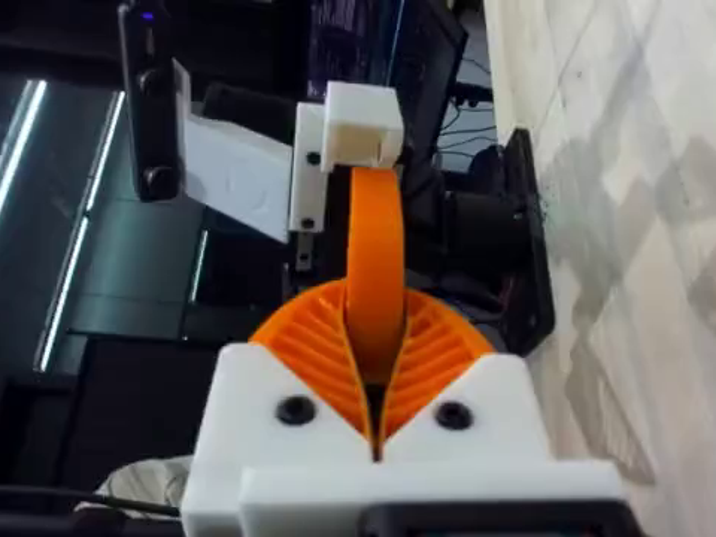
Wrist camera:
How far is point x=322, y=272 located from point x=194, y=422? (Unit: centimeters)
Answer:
about 159.5 cm
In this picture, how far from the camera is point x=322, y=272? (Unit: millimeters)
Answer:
about 329 mm
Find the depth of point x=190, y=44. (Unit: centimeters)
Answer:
about 304.1 cm
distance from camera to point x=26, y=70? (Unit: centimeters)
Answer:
about 303.4 cm
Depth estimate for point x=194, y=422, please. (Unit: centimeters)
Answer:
about 176.0 cm
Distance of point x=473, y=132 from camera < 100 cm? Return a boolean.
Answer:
false
